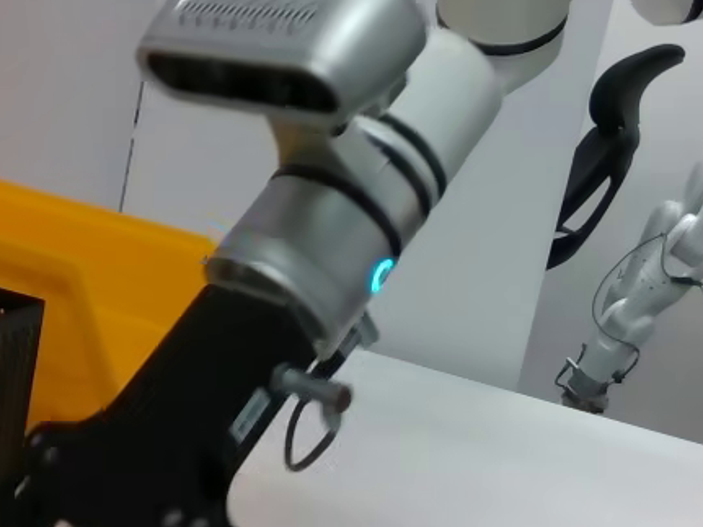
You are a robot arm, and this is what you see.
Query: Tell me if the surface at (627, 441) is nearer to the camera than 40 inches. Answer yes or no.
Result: Yes
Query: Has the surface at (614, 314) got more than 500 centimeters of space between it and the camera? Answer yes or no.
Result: No
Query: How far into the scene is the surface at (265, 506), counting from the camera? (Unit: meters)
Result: 0.527
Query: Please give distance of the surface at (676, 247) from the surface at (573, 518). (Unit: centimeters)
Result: 135.3
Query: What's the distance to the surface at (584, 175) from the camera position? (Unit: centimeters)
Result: 207.6
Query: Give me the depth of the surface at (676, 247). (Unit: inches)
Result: 73.4
